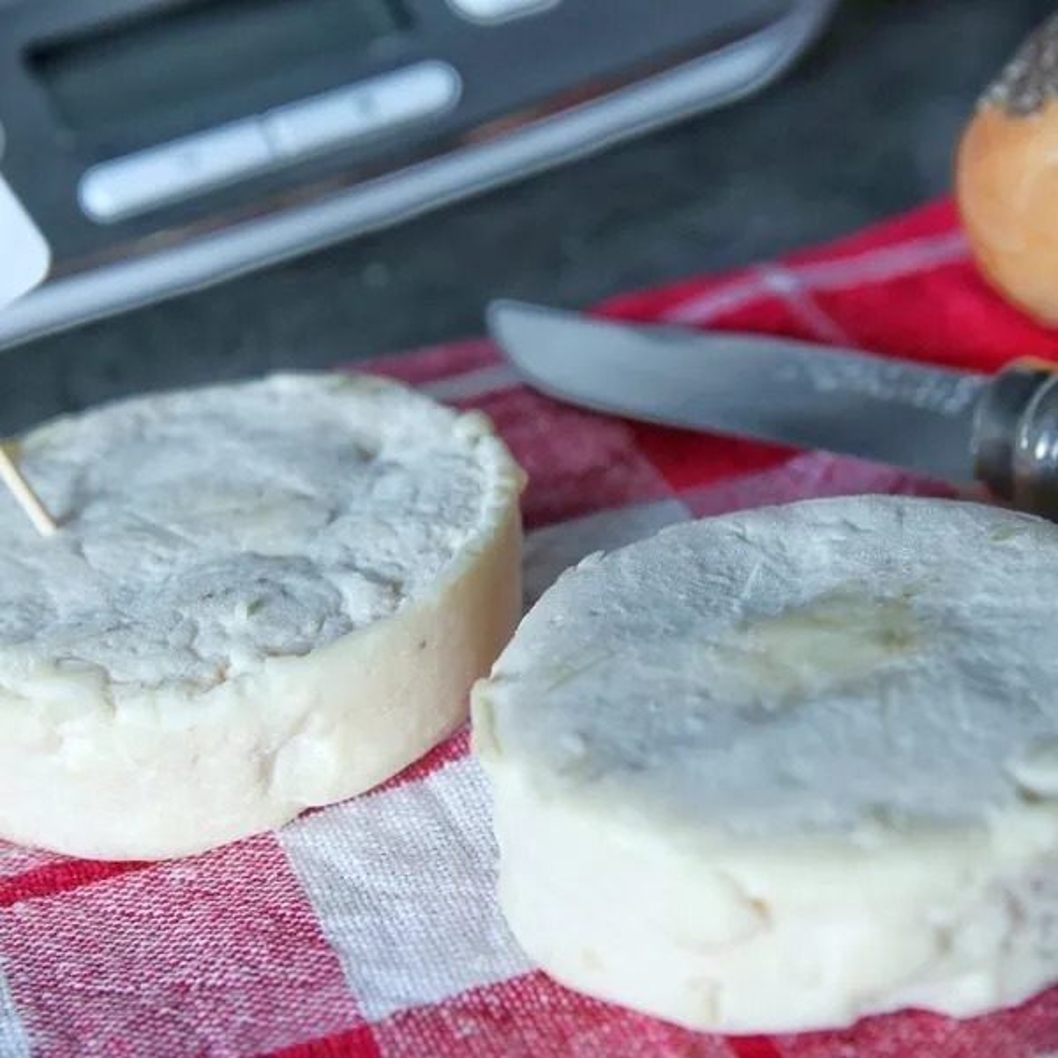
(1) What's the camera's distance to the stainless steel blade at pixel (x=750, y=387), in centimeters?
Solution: Maybe 38.2 cm.
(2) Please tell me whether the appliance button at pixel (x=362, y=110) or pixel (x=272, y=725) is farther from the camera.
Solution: The more distant is the appliance button at pixel (x=362, y=110).
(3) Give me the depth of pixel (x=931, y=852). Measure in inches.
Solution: It's roughly 10.8 in from the lens.
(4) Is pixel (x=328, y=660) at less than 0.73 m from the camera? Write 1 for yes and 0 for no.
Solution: 1
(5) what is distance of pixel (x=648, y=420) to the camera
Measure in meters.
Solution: 0.389 m, roughly.
